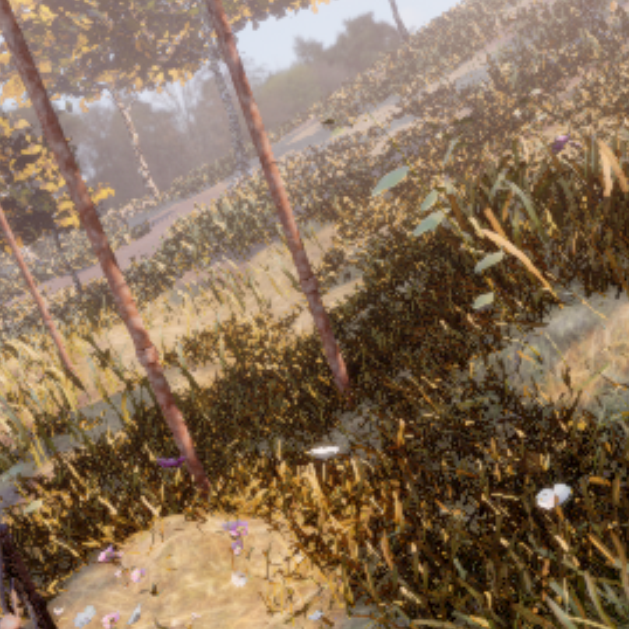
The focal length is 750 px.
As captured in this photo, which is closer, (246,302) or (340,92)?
(246,302)

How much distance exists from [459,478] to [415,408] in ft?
6.38

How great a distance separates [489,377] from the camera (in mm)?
6259

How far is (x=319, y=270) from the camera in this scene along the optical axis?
19385 millimetres

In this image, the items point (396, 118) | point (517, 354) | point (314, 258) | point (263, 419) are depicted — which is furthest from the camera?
point (396, 118)

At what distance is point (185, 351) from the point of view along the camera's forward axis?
50.9 feet

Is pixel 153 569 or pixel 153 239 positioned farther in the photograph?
pixel 153 239

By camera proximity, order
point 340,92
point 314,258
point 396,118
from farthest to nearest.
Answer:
point 340,92 → point 396,118 → point 314,258

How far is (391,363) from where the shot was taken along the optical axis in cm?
860

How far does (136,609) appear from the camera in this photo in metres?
5.47

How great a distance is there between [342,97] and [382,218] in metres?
38.5

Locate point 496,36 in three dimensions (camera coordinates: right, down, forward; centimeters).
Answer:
(1031, -1518, 4439)

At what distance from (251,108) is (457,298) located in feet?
9.62

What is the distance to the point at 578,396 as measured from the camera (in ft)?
18.9

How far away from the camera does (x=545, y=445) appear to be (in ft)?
18.5

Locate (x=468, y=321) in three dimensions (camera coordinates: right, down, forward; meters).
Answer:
(1.50, 0.10, 7.26)

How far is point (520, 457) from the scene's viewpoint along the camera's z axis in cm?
596

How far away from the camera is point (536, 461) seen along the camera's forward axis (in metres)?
5.39

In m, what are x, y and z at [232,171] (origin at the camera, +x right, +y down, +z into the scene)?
(-5.77, -9.83, 56.36)

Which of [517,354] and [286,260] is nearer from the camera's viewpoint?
[517,354]

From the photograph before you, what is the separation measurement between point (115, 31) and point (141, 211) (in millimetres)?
18701

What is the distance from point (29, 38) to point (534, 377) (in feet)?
179

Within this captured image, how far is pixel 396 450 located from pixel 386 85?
151ft
